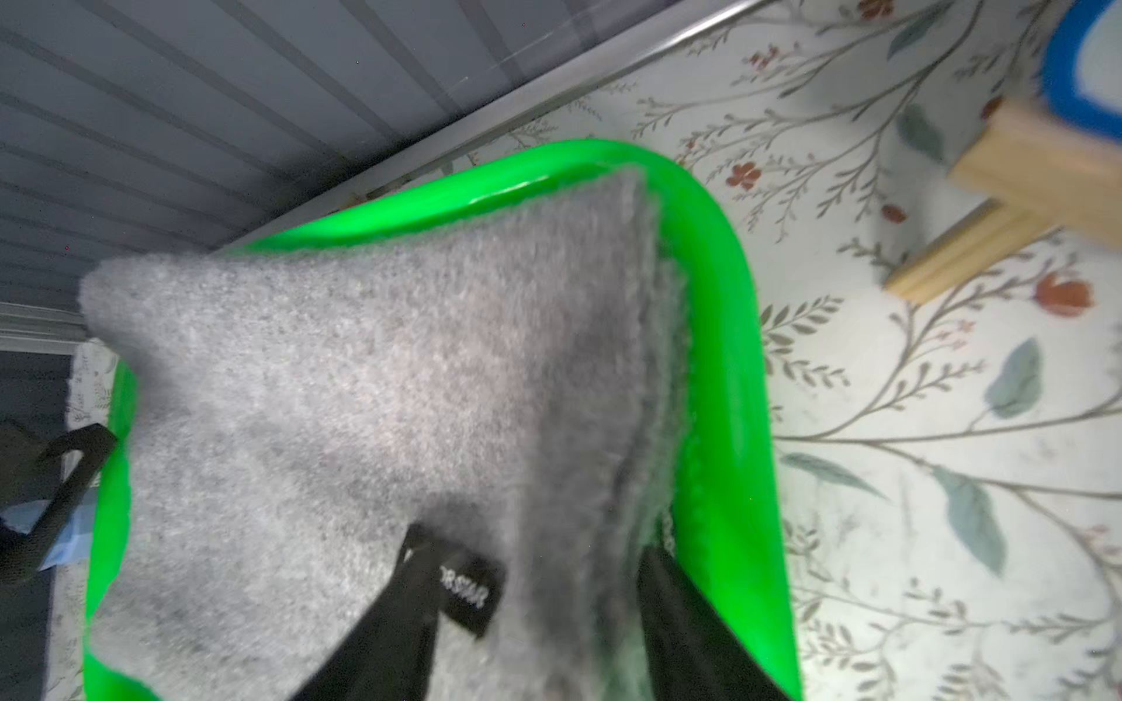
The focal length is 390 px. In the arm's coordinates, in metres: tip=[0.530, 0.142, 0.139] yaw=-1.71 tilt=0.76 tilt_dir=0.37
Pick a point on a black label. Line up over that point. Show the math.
Black label: at (470, 598)
Going straight down, the gripper lands at: (648, 489)
Offset right in the picture ≈ -0.043 m
Offset up in the picture ≈ -0.023 m
Picture right, in the arm's axes = (cos(yaw), sin(yaw)) = (cos(-1.71), sin(-1.71)) = (-0.139, -0.990)
Picture up, in the arm's axes = (-sin(yaw), cos(yaw)) = (0.990, -0.139)
Move = offset right × picture right + offset up × picture up = -0.043 × (-0.139, -0.990) + (-0.023) × (0.990, -0.139) = (-0.017, 0.046) m
New position = tip + move = (0.530, 0.142) + (-0.017, 0.046) = (0.513, 0.188) m
Length of the move = √((-0.017)² + 0.046²) = 0.049 m
Lined up already (within 0.02 m)? 0.049 ≥ 0.02, so no
